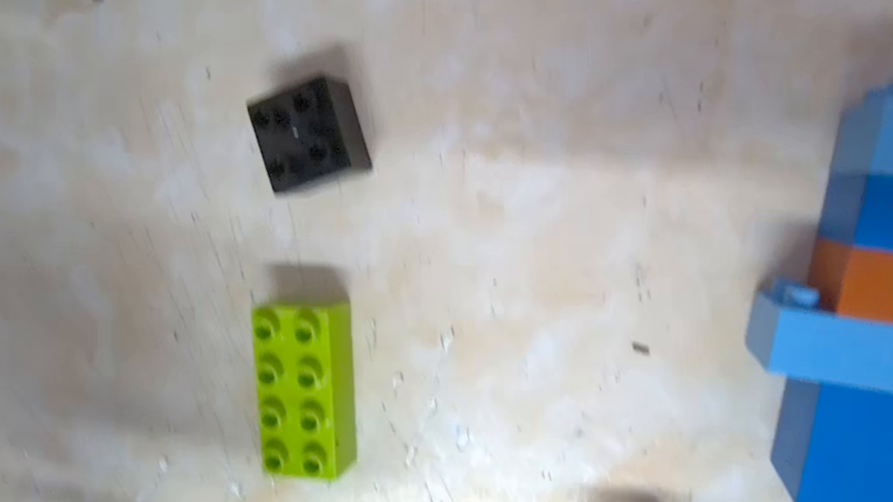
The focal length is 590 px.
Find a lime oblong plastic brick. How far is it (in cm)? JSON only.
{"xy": [301, 335], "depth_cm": 21.8}
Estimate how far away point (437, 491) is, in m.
0.242
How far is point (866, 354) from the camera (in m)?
0.172
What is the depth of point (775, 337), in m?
0.177
